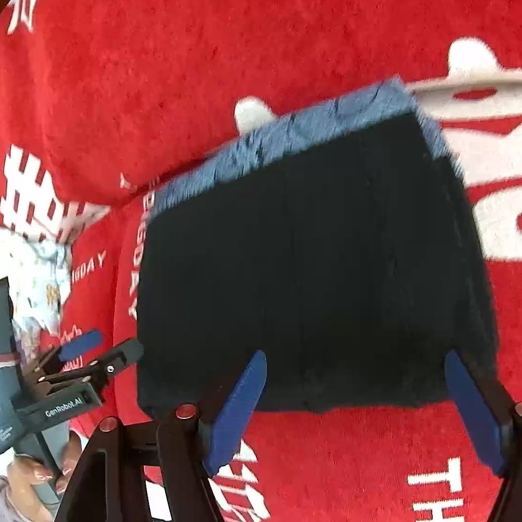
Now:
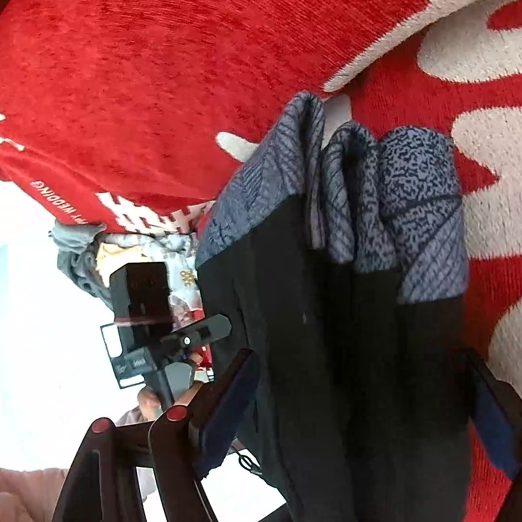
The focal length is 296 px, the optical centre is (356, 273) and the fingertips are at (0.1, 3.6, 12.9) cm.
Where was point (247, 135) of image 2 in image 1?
[278, 106]
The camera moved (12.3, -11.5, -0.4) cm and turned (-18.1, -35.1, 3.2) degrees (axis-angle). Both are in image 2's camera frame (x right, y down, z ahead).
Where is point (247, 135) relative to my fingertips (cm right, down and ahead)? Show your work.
Match in image 1: (278, 106)
Lens distortion: large, but it mostly cancels out here
Without the rotation = (278, 106) rotated by (18.1, 35.1, -3.2) degrees = (456, -57)
Disparity in x = 456 − 247 = 209 px
Pixels from centre = 456 − 356 = 100 px
Depth = (focal length × move right − pixels from centre × move ahead) ÷ disparity = (296 × 12.3 − 100 × (-0.4)) ÷ 209 = (3640.8 − (-40)) ÷ 209 = 3680.8 ÷ 209 = 17.6 cm
Right of the camera ≈ -7.5 cm
Down from the camera ≈ -9.4 cm
From the fingertips = (right, down, depth) − fingertips = (-7.5, -9.4, 17.6) − (0.1, 3.6, 12.9) = (-7.6, -13.0, 4.7) cm
If I closed now, would that point be between the fingertips? no
